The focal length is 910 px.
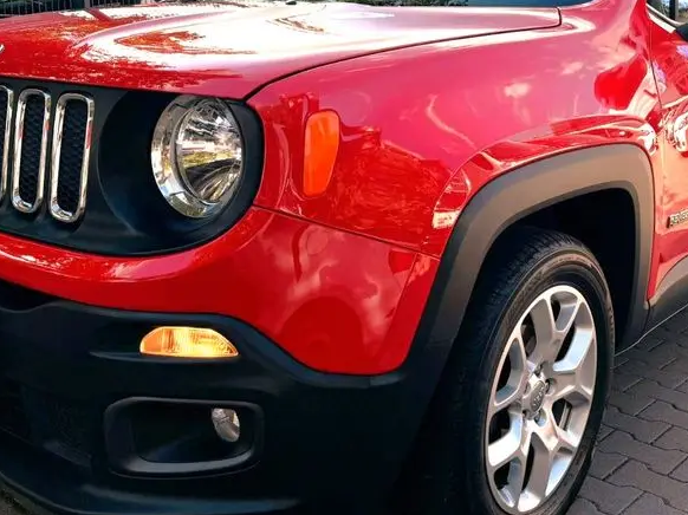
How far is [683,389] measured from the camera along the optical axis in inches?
140

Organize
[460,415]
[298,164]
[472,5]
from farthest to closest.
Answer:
[472,5], [460,415], [298,164]

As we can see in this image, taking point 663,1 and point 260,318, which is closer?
point 260,318

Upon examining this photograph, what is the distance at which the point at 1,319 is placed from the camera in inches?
73.5

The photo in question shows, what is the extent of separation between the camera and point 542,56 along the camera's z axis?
2.16 metres

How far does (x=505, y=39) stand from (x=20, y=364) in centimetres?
130

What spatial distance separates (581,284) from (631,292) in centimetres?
34

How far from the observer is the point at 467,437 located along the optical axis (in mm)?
2055

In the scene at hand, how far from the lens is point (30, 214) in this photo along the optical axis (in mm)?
1919

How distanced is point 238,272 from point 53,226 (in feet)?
1.51

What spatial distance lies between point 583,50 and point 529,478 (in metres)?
1.12

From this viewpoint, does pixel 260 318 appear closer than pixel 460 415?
Yes

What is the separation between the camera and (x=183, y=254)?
1.70 m

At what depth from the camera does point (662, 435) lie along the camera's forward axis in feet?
10.4

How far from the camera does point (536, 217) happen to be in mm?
2360

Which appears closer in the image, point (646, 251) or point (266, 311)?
point (266, 311)

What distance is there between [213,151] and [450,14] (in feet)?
2.99

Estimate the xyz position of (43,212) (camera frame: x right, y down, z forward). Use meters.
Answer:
(-0.63, -0.10, 1.89)

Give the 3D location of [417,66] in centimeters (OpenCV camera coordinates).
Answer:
(15, -40, 188)

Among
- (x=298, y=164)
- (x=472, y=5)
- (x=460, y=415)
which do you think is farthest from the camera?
(x=472, y=5)

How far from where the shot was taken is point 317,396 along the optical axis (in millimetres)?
1766

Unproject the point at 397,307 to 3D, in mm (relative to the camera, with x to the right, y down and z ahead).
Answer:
(107, 99, 1810)

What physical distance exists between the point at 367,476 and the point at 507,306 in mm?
505
